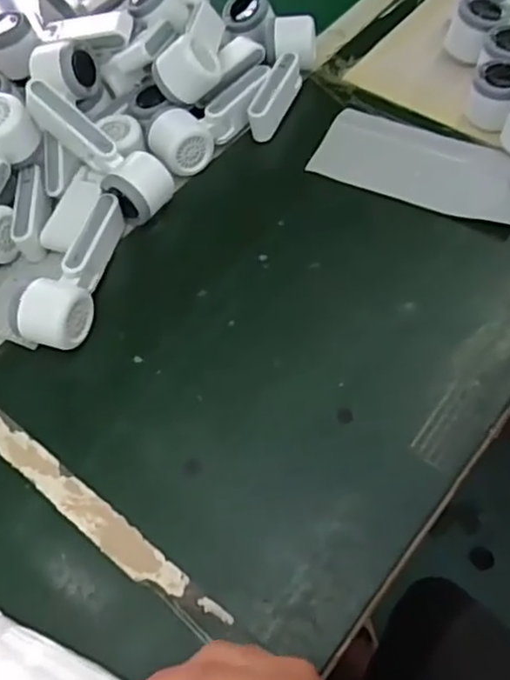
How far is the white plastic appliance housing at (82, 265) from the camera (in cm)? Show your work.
Endpoints: (103, 193), (51, 347)
Physical size ≈ 15.3 cm
Size in pixels = √((103 − 51)² + (347 − 193)²) = 163 px
Focal length ≈ 650 px
Distance = focal length × physical size ÷ size in pixels = 650 × 15.3 ÷ 163 = 61.0 cm
